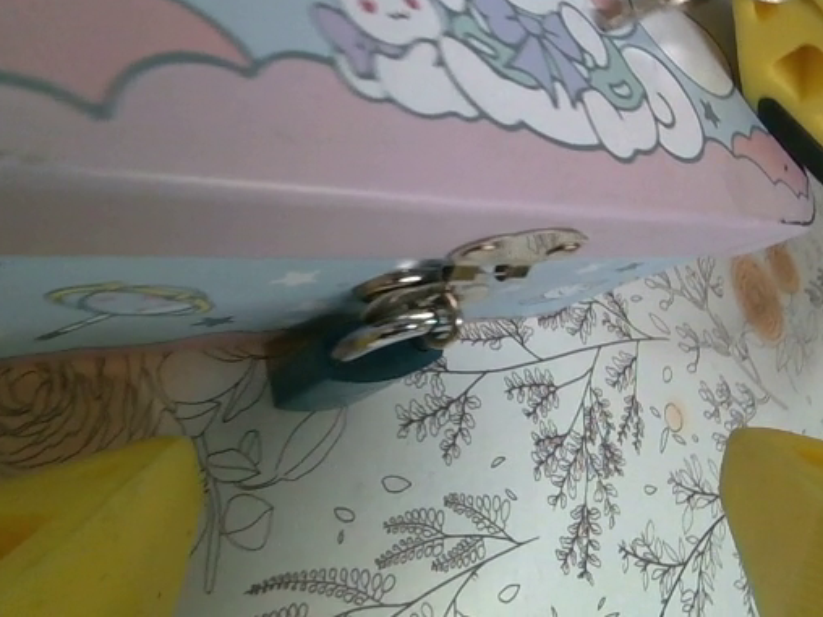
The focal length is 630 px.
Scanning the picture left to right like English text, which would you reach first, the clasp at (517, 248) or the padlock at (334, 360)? the padlock
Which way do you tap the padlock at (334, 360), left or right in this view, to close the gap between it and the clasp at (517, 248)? right
